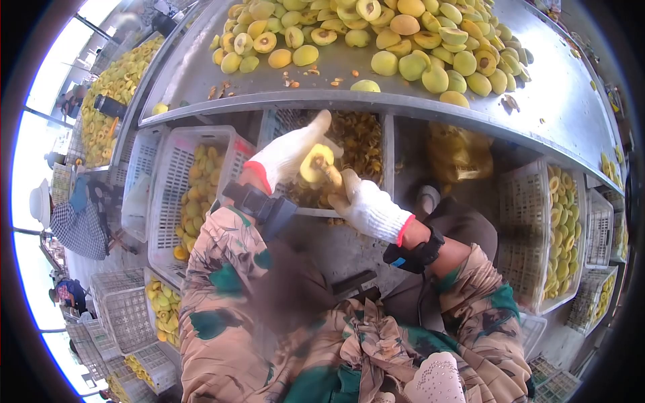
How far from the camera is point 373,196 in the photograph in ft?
0.915

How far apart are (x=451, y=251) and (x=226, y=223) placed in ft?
0.973

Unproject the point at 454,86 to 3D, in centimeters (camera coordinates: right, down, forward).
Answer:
(25.3, -22.4, 31.0)

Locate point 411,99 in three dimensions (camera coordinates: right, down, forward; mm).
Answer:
(137, -160, 287)

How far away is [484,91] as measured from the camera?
0.304m

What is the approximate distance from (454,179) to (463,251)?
440mm

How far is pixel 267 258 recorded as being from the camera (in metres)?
0.304

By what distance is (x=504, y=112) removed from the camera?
0.300m

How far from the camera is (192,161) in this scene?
70.8 cm

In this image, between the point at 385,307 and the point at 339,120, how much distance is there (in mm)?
631

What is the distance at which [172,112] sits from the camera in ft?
1.220

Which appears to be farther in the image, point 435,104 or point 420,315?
point 420,315

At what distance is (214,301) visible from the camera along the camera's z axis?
19.0cm

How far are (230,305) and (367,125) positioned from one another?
26.67 inches

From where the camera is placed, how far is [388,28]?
32.2 cm

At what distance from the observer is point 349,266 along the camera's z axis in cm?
69.5

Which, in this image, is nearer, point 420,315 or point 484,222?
point 484,222

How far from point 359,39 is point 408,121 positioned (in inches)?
15.87

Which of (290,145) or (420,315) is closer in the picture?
(290,145)

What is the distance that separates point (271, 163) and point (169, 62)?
2.315ft

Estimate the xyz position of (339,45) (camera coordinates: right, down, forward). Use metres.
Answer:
(0.029, -0.359, 0.385)
